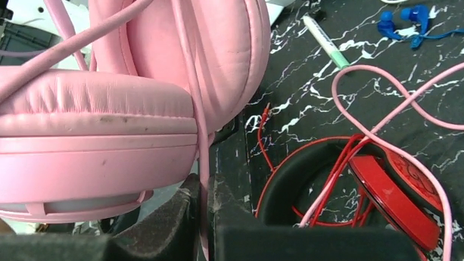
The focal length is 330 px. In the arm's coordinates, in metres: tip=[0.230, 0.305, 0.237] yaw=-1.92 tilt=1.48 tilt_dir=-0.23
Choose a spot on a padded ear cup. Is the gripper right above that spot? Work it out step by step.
Padded ear cup: at (228, 33)
Where the gripper would land: (204, 179)
Gap right in the image ≈ 0.043 m
Gap up in the image ≈ 0.043 m
Image right, in the arm's axes = (cos(yaw), sin(yaw)) = (cos(-1.92), sin(-1.92)) = (-0.342, -0.940)
Image up, in the arm's axes = (-sin(yaw), cos(yaw)) = (0.940, -0.342)
Move = gap right × image right + gap up × image up = 0.043 × (-0.342, -0.940) + 0.043 × (0.940, -0.342) = (0.026, -0.055) m
Goal = tip + move = (0.230, 0.305) + (0.026, -0.055) = (0.256, 0.250) m
Length of the move = √(0.026² + (-0.055)²) = 0.061 m
Lined up (within 0.02 m)? 0.061 ≥ 0.02, so no
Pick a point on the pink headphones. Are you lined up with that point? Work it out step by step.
Pink headphones: at (41, 143)
Where the gripper would land: (204, 179)
Gap right in the image ≈ 0.014 m (measured in the arm's xy plane; from this camera angle, the point appears left of the landing spot)
Gap up in the image ≈ -0.013 m (measured in the arm's xy plane; from this camera angle, the point appears above the landing spot)
Image right, in the arm's axes = (cos(yaw), sin(yaw)) = (cos(-1.92), sin(-1.92)) = (-0.342, -0.940)
Image up, in the arm's axes = (-sin(yaw), cos(yaw)) = (0.940, -0.342)
Move = gap right × image right + gap up × image up = 0.014 × (-0.342, -0.940) + (-0.013) × (0.940, -0.342) = (-0.017, -0.009) m
Goal = tip + move = (0.230, 0.305) + (-0.017, -0.009) = (0.213, 0.296) m
Length of the move = √((-0.017)² + (-0.009)²) = 0.019 m
Lined up (within 0.02 m)? 0.019 < 0.02, so yes
